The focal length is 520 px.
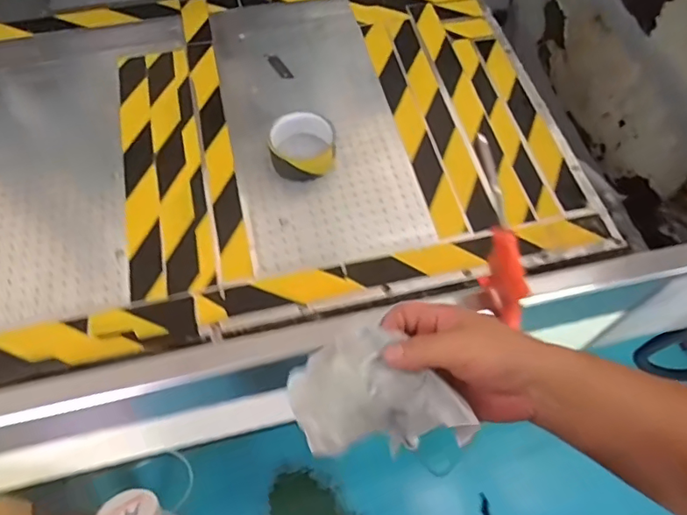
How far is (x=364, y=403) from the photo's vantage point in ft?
1.264

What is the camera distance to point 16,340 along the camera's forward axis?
56.1cm

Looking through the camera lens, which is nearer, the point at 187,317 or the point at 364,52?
the point at 187,317

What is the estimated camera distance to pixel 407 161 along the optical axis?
696 mm

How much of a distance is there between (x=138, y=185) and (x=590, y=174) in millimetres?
593

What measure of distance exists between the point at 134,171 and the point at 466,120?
0.453 m

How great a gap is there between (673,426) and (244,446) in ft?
3.607

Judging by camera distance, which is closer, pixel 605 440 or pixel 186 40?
pixel 605 440

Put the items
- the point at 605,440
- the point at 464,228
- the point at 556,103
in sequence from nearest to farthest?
the point at 605,440 < the point at 464,228 < the point at 556,103

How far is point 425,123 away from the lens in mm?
729

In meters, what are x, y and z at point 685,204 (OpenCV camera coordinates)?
(0.415, -0.064, 0.635)

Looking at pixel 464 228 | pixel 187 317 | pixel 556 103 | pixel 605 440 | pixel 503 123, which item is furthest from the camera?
pixel 556 103

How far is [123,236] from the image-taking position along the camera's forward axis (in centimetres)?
62.9

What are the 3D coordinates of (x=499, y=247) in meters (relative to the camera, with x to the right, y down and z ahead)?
(0.138, -0.009, 0.466)

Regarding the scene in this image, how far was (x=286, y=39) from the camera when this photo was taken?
2.611ft

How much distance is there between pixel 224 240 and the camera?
2.068ft

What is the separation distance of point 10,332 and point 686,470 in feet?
2.054

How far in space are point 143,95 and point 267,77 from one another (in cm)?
17.8

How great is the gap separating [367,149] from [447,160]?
0.108 metres

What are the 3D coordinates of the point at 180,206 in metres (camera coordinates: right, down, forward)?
(-0.203, -0.064, 0.651)

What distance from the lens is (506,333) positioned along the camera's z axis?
14.77 inches

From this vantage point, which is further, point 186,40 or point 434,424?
point 186,40

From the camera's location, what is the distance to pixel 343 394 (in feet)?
1.296
